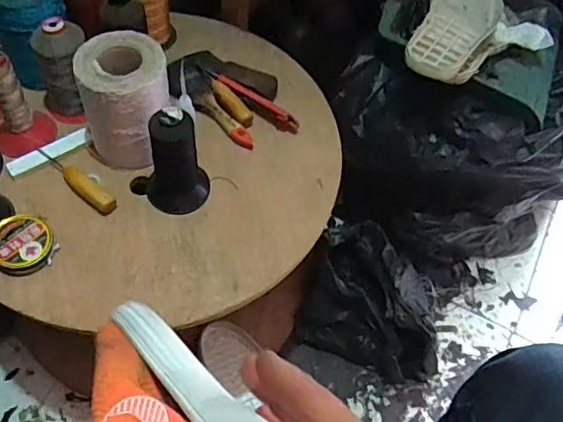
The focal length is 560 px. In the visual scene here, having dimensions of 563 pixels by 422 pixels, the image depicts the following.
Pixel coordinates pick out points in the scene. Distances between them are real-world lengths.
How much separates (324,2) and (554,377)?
78.1 centimetres

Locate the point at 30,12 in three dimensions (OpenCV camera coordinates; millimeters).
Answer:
(-305, -242, 660)

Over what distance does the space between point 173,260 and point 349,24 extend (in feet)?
1.967

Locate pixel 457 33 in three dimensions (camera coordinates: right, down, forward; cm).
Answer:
(24.5, -24.9, 81.2)

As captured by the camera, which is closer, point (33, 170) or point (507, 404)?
point (507, 404)

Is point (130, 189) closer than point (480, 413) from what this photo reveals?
No

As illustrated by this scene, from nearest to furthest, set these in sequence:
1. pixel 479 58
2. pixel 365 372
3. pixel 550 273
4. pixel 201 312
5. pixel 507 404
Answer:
pixel 507 404
pixel 201 312
pixel 479 58
pixel 365 372
pixel 550 273

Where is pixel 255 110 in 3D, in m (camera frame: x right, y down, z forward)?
(-0.036, -0.137, 0.767)

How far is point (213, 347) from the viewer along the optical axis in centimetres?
88.4

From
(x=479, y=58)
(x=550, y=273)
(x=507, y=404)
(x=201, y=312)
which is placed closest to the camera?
(x=507, y=404)

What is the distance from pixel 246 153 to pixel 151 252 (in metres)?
0.188

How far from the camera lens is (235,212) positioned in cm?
68.6

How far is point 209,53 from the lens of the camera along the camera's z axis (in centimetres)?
83.0

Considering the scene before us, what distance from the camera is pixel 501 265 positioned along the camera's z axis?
105.0 cm

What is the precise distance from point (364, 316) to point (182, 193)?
1.207ft

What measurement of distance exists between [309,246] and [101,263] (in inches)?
9.62

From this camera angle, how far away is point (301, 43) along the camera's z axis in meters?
1.067

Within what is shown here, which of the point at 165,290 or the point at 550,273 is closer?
the point at 165,290

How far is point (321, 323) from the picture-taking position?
0.910 metres

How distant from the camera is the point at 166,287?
0.622 metres

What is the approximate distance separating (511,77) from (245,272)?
52.8 centimetres

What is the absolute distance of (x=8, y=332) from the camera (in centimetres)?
89.7

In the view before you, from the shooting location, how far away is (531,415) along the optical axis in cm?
43.6
